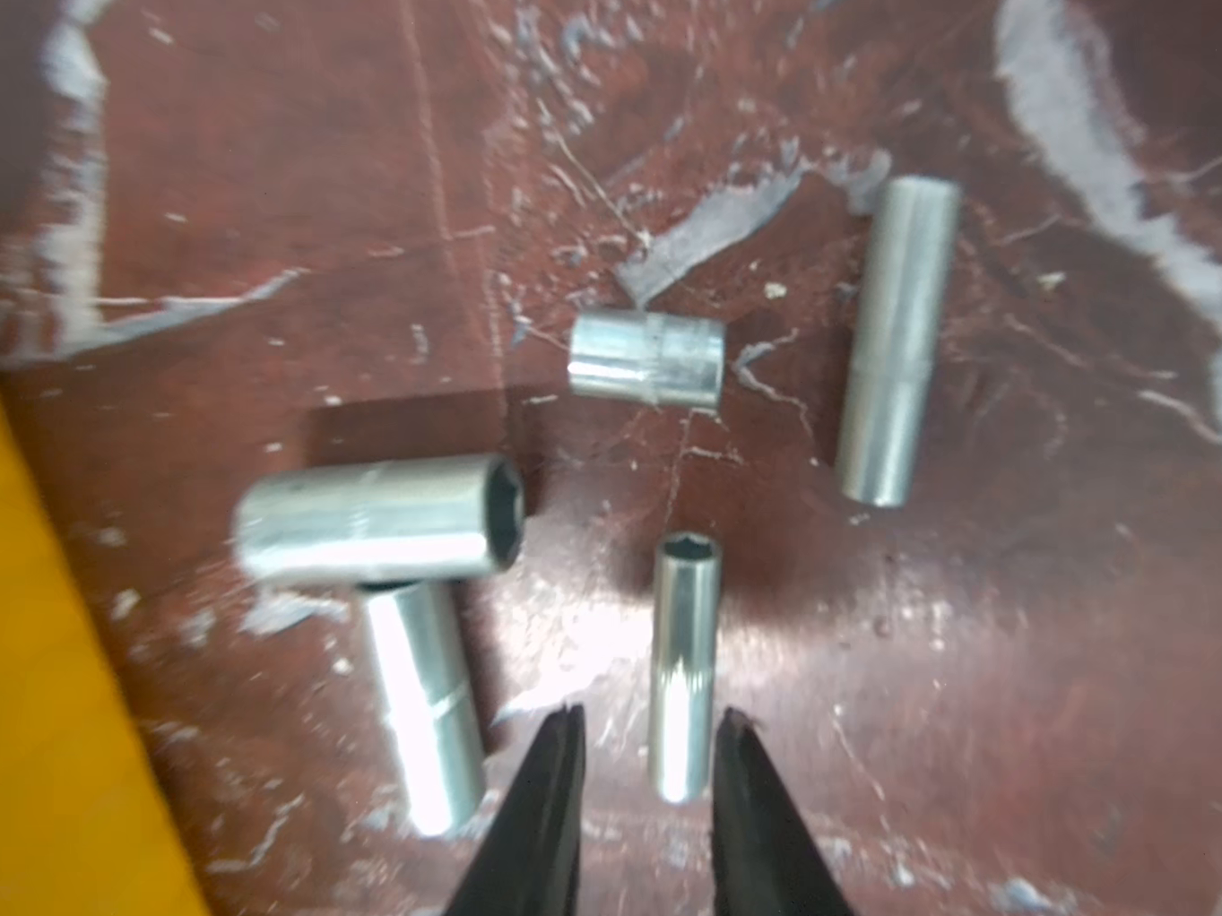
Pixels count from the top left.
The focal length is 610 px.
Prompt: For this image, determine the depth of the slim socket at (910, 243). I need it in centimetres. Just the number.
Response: 8.9

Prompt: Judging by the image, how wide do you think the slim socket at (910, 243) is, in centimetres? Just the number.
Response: 1.2

